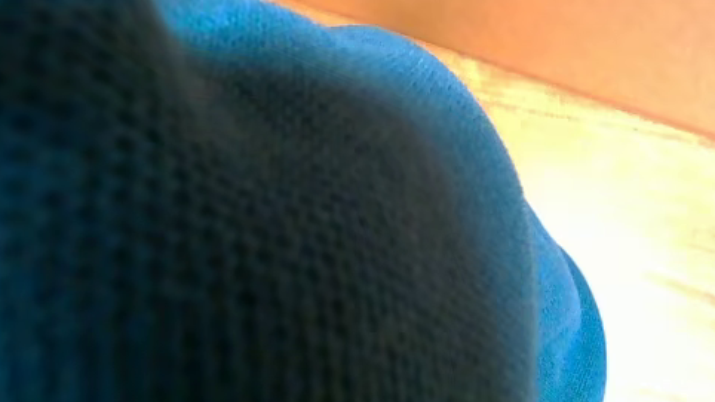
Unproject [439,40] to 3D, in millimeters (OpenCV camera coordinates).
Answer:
(92, -178, 545)

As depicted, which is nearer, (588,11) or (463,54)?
(588,11)

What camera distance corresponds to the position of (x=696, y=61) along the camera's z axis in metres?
0.432

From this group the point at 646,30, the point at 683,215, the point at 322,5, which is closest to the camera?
the point at 646,30

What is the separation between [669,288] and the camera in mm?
473

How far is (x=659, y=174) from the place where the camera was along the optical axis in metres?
0.508

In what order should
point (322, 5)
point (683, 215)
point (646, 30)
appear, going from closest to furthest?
point (646, 30) < point (683, 215) < point (322, 5)

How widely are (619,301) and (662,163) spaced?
0.159 meters

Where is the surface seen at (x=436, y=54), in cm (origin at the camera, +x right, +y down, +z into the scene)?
(9.0, -16.7, 55.5)

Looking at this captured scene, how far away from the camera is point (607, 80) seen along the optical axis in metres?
0.496

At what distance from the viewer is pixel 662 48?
43.4 centimetres

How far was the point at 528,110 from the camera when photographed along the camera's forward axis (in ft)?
1.754

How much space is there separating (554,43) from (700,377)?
35.1 centimetres

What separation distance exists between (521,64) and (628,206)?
0.188 meters

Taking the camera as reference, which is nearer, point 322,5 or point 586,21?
point 586,21

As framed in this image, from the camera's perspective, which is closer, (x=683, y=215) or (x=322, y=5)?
(x=683, y=215)

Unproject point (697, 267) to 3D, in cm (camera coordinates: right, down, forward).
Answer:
(34.3, 6.7, 47.8)

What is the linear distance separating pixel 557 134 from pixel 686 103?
0.122 meters

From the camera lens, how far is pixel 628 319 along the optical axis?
0.465 m

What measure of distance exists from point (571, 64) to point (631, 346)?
287mm

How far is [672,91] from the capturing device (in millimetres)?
474

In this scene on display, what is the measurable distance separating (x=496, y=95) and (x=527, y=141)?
0.063 m

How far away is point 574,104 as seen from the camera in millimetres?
534
